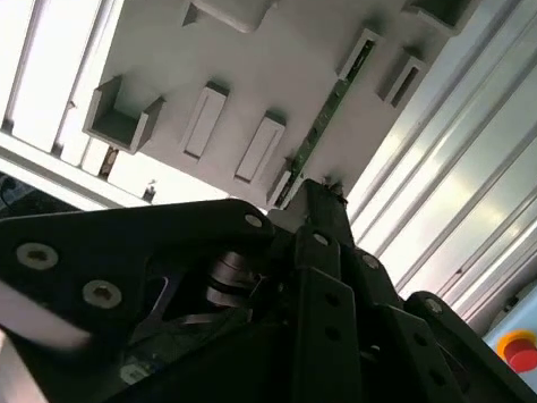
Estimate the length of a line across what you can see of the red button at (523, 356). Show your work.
Actual size ≈ 3.0 cm
Opposite edges: (513, 341), (532, 369)
Size in pixels = √((532 - 513)² + (369 - 341)²) = 34 px
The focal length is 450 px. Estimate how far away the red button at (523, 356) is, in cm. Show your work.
Distance from the camera = focal length · actual size / size in pixels = 450 · 3.0 / 34 = 39.7 cm
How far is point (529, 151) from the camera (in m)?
0.36
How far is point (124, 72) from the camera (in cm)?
32.1
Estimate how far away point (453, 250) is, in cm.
40.4
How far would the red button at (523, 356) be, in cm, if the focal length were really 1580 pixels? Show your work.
Distance from the camera = focal length · actual size / size in pixels = 1580 · 3.0 / 34 = 139.4 cm
